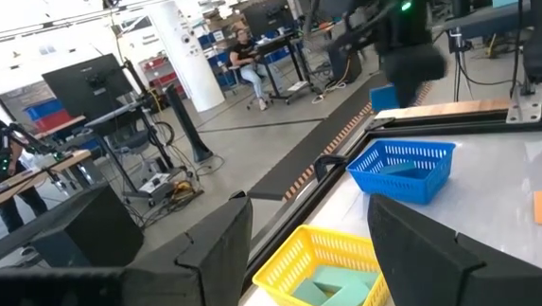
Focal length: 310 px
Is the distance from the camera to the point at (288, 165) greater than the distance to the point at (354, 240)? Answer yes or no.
Yes.

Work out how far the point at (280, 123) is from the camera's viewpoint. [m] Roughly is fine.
4.1 m.

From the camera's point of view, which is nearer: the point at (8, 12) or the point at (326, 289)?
The point at (326, 289).

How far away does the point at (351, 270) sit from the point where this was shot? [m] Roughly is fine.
0.4 m.

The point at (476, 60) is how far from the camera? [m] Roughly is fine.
3.2 m.

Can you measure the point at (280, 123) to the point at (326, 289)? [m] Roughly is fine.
3.8 m.

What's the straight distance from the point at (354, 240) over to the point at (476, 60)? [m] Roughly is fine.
3.7 m.

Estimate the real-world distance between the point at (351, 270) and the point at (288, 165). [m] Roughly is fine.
2.4 m.

